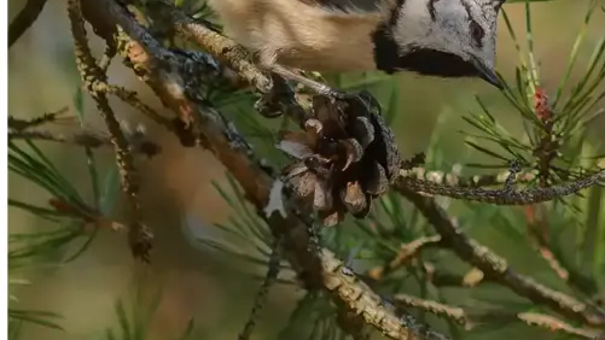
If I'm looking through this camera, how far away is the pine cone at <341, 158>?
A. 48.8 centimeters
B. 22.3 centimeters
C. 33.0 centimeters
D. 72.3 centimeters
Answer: C
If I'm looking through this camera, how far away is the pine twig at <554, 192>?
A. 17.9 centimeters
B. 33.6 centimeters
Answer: B
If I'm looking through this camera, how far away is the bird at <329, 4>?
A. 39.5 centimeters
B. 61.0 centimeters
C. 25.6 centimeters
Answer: A
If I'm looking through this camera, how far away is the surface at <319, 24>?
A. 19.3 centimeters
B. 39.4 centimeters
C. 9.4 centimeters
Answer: B
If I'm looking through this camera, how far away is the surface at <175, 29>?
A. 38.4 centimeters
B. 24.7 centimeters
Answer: A
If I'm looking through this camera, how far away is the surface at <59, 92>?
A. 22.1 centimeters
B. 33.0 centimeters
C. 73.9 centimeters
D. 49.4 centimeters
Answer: D
